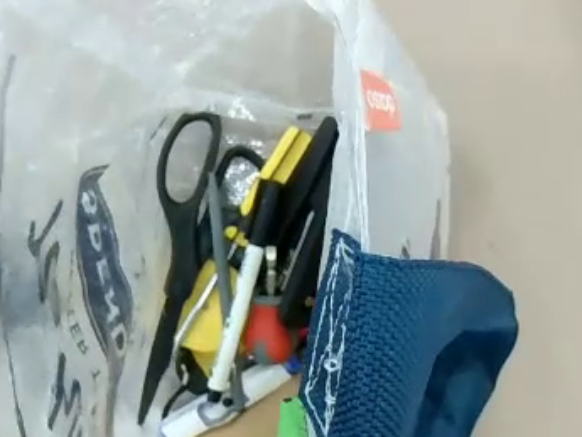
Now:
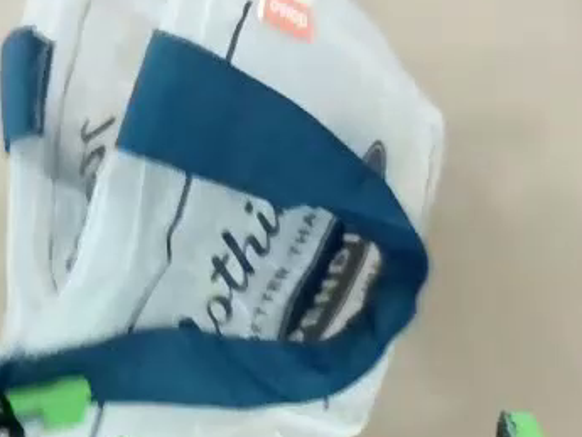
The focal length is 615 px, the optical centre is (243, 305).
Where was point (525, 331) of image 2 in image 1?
[533, 365]
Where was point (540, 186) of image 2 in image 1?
[549, 207]
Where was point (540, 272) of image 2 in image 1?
[549, 301]
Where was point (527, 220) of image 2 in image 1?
[535, 245]
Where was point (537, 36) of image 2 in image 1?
[542, 35]
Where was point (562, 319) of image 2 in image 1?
[572, 350]
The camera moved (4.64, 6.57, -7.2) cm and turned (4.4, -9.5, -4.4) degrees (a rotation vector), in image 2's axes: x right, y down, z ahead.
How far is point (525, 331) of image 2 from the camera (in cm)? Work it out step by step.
Match in image 1: (533, 365)
Lens distortion: too large to triangulate
Depth by eye ≈ 40.8 cm
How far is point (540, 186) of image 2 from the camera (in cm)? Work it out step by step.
Match in image 1: (549, 207)
Lens distortion: too large to triangulate
Depth by eye ≈ 39.8 cm
